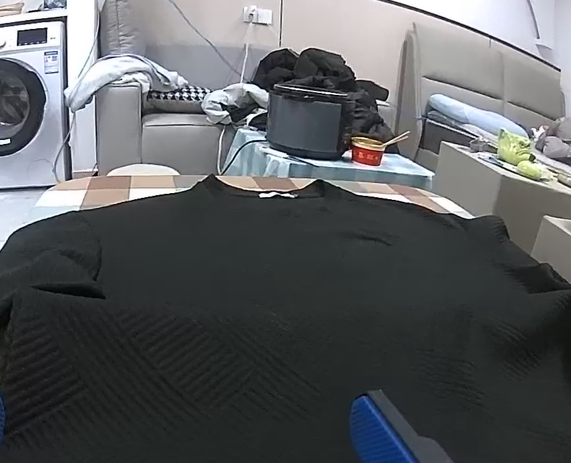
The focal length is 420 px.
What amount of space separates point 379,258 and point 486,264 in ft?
0.637

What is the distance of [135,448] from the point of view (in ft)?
0.716

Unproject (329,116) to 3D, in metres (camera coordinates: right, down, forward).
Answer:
(0.168, -0.402, 1.435)

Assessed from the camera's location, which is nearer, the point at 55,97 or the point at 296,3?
the point at 55,97

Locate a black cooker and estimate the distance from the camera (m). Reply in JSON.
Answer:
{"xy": [312, 120], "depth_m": 1.426}

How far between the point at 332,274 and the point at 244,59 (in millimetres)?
2473

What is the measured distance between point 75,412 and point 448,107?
10.051 feet

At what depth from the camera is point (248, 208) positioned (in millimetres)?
622

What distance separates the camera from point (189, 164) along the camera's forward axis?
2.039 metres

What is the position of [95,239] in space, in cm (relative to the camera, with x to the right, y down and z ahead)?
(-22.0, 0.8, 45.0)

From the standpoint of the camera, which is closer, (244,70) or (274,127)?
(274,127)

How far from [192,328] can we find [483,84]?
12.068ft

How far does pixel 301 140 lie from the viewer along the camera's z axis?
4.776 ft

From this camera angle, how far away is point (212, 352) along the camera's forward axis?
0.292 metres

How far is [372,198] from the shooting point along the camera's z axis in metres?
0.766

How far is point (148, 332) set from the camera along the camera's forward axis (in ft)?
0.931

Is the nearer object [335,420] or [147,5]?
[335,420]

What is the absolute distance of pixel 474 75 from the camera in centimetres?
314.4
